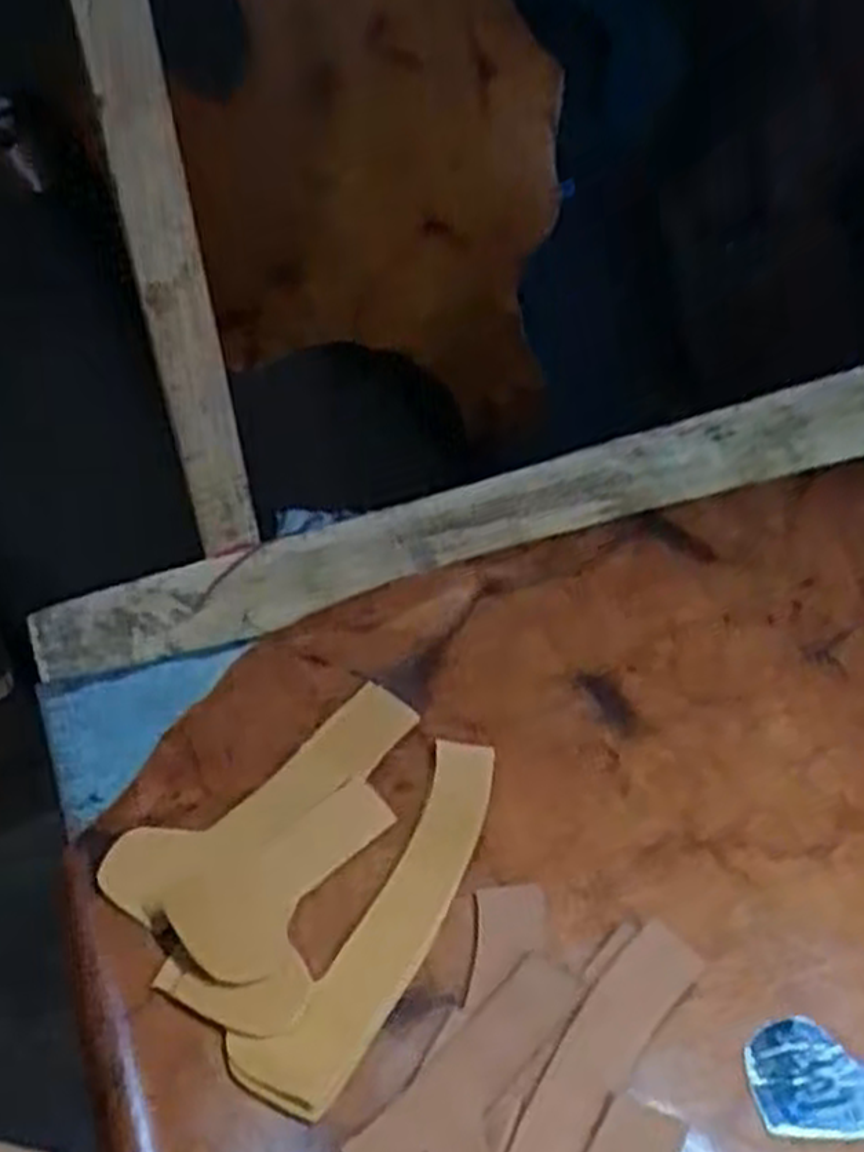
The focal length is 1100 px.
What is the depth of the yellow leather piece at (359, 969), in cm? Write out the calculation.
Opposite edges: (492, 749), (247, 1091)
Physical size: about 21.0 cm
Apparent size = sqrt((492 - 247)^2 + (1091 - 749)^2) = 421 px
Distance from the camera = focal length * physical size / apparent size = 1100 * 21.0 / 421 = 54.9 cm
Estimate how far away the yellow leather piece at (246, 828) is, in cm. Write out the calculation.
Opposite edges: (108, 900), (403, 703)
Physical size: about 19.0 cm
Apparent size = sqrt((403 - 108)^2 + (900 - 703)^2) = 355 px
Distance from the camera = focal length * physical size / apparent size = 1100 * 19.0 / 355 = 58.9 cm
